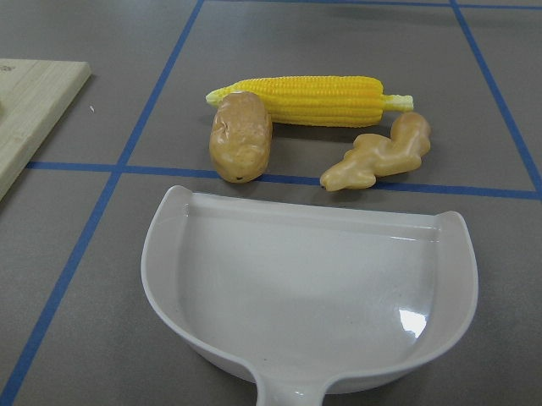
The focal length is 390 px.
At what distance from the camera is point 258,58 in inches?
20.12

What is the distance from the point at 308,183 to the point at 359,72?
0.20 metres

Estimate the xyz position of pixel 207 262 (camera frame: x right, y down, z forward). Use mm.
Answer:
(-51, 45, 312)

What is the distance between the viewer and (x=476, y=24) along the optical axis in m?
0.56

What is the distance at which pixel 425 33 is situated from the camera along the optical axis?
54.6 centimetres

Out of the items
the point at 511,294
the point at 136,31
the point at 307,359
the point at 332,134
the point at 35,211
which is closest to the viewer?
the point at 307,359

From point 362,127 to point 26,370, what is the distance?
1.180 feet

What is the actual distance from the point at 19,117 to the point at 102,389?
1.010 feet

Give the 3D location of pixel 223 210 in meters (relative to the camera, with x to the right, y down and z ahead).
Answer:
(-0.041, 0.004, 0.341)

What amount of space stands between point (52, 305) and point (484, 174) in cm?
38.5

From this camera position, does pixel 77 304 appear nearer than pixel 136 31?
Yes

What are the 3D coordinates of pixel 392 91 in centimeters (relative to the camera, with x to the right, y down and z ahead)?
(14.1, -13.3, 45.9)

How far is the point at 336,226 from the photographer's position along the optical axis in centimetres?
33.0

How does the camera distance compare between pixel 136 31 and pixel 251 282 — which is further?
pixel 136 31

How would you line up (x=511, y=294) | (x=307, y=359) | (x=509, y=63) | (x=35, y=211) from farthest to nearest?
(x=509, y=63) > (x=35, y=211) > (x=511, y=294) > (x=307, y=359)

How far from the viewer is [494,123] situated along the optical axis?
1.370 ft

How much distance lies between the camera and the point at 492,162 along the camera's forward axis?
379mm

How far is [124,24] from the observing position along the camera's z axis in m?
0.58

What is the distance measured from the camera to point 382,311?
0.28 m

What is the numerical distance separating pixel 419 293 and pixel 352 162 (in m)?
0.12

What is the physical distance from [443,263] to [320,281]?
9.5 cm

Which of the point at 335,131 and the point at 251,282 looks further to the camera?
the point at 335,131

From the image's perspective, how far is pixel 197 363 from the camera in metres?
0.26
